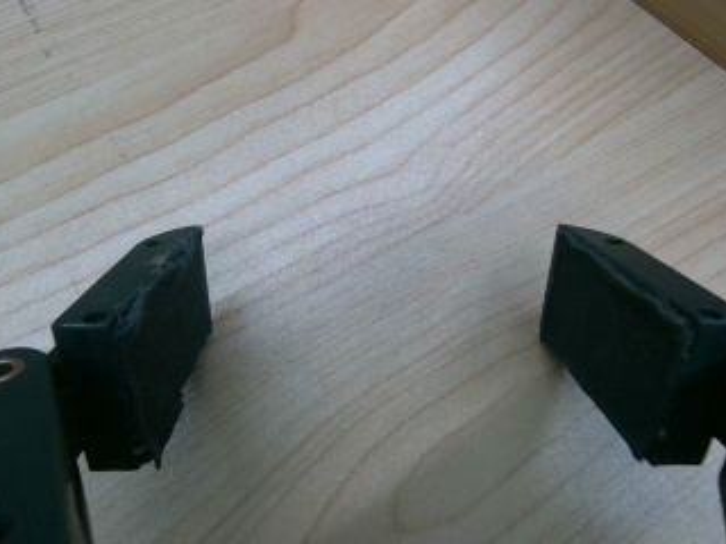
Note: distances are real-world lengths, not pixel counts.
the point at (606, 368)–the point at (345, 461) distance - 5 cm
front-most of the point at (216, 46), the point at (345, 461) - The point at (345, 461)
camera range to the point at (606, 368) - 8 cm
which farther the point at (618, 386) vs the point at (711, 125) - The point at (711, 125)
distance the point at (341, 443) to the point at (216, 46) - 11 cm
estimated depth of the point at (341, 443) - 9 cm
